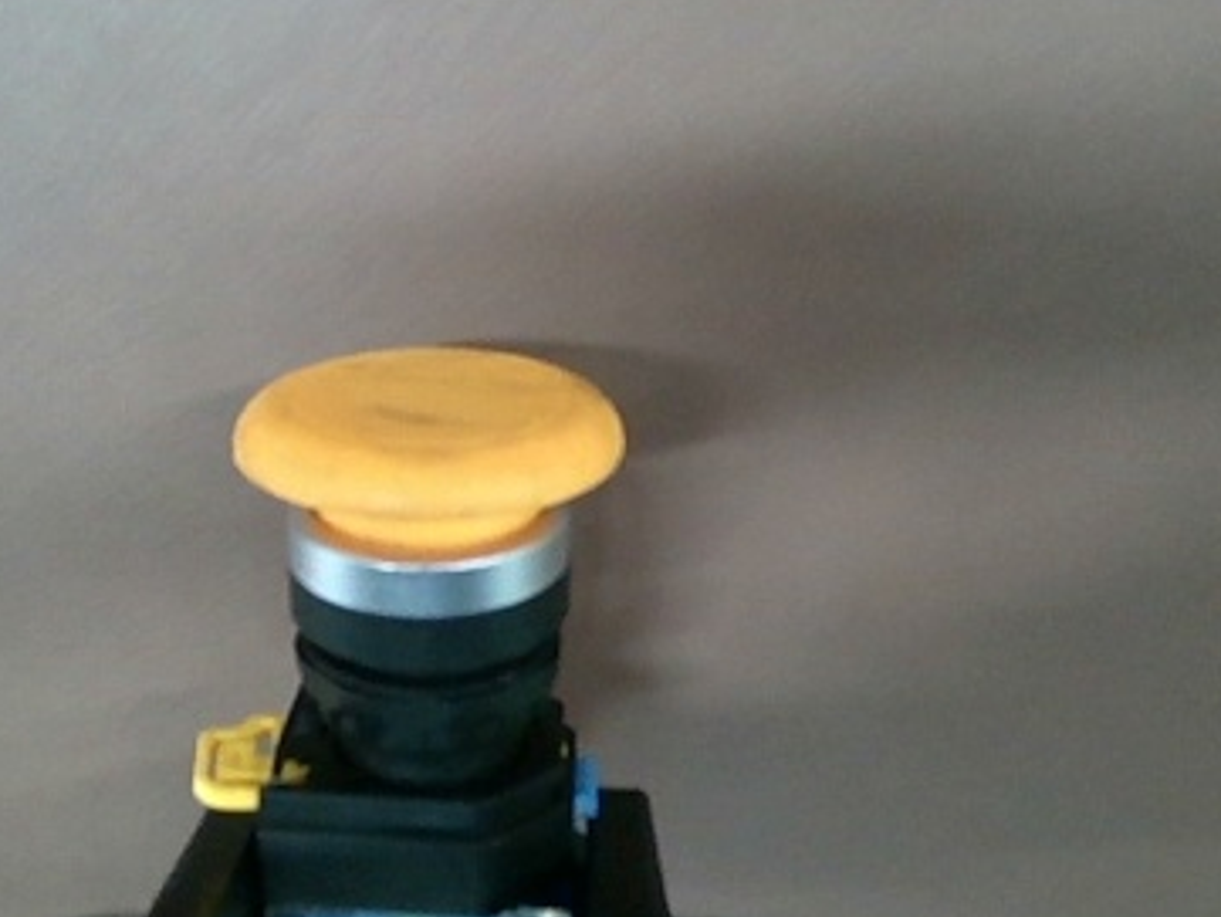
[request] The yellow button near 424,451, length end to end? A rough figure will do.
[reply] 4 cm
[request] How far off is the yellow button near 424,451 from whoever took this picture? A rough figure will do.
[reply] 12 cm
